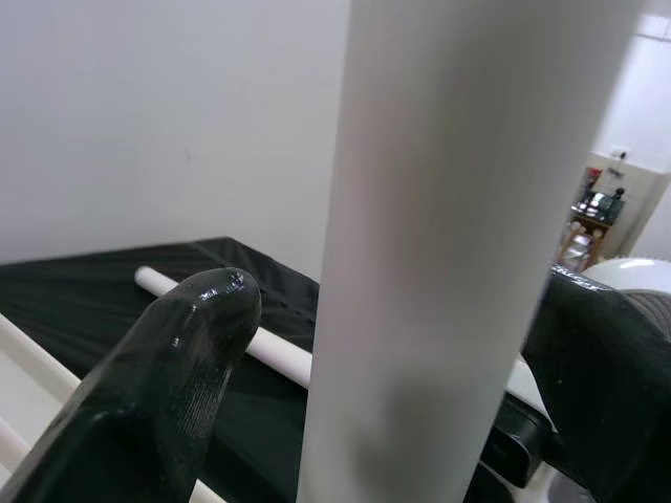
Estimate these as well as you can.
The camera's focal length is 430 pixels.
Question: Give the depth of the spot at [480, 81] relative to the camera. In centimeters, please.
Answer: 4.2

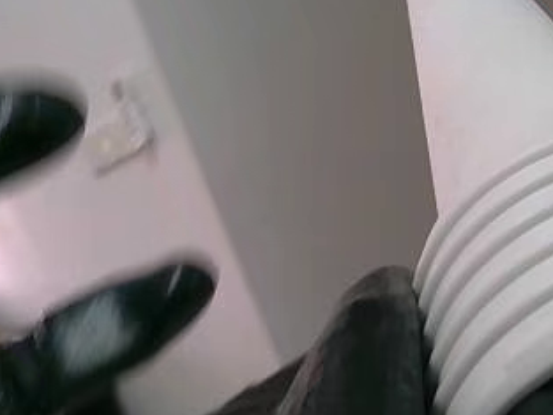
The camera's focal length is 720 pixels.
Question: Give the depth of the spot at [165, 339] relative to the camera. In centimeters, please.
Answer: 18.8

